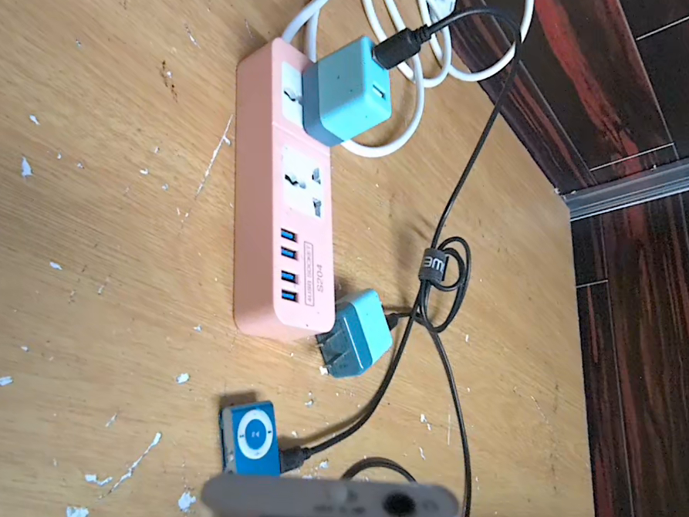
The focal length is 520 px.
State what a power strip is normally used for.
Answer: It is used to supply electricity to several devices from one outlet.
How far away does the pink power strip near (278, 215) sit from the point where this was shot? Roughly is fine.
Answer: ~0.28 m.
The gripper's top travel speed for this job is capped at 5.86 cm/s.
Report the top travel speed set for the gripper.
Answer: The gripper's top travel speed is set at 5.86 cm/s.
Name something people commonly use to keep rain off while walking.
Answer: An umbrella
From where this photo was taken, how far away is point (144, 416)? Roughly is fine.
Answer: ~0.22 m.
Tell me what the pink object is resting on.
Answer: The pink power strip is resting on a scuffed wood-look surface.
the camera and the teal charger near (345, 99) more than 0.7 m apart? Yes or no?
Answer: No.
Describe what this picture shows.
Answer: A pink power strip, two teal plug adapters, a small blue device with a round white control ring, and black and white cables lie on a worn wood-look surface beside dark, red-streaked tiles.
